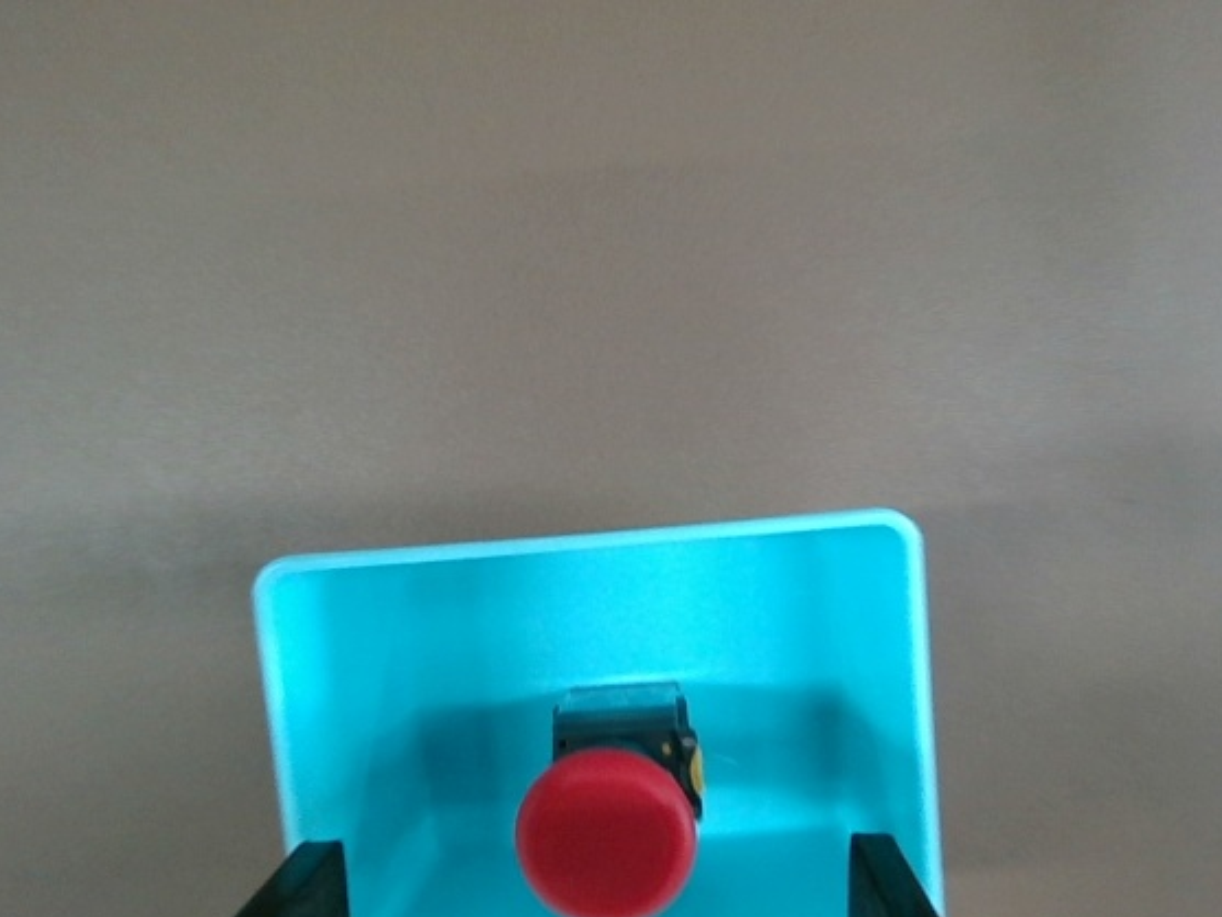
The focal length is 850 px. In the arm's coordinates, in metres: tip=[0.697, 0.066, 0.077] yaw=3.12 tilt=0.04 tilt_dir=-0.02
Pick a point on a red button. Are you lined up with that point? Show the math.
Red button: pixel (606, 836)
Where the gripper would land: (606, 839)
Offset right in the image: about 0.000 m
Offset up in the image: about 0.001 m
Image right, in the arm's axes = (cos(yaw), sin(yaw)) = (cos(3.12), sin(3.12)) = (-1.000, 0.022)
Image up, in the arm's axes = (-sin(yaw), cos(yaw)) = (-0.022, -1.000)
Move = offset right * image right + offset up * image up = 0.000 * (-1.000, 0.022) + 0.001 * (-0.022, -1.000) = (0.000, -0.001) m
Goal = tip + move = (0.697, 0.066) + (0.000, -0.001) = (0.697, 0.065) m
Distance to move = sqrt(0.000^2 + (-0.001)^2) = 0.001 m
Lined up (within 0.02 m)? 0.001 < 0.02, so yes
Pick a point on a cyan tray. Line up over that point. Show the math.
Cyan tray: pixel (345, 681)
Where the gripper would land: (606, 839)
Offset right in the image: about -0.070 m
Offset up in the image: about 0.024 m
Image right, in the arm's axes = (cos(yaw), sin(yaw)) = (cos(3.12), sin(3.12)) = (-1.000, 0.022)
Image up, in the arm's axes = (-sin(yaw), cos(yaw)) = (-0.022, -1.000)
Move = offset right * image right + offset up * image up = -0.070 * (-1.000, 0.022) + 0.024 * (-0.022, -1.000) = (0.069, -0.026) m
Goal = tip + move = (0.697, 0.066) + (0.069, -0.026) = (0.766, 0.040) m
Distance to move = sqrt(0.069^2 + (-0.026)^2) = 0.074 m
Already lined up (within 0.02 m)? 0.074 >= 0.02, so no
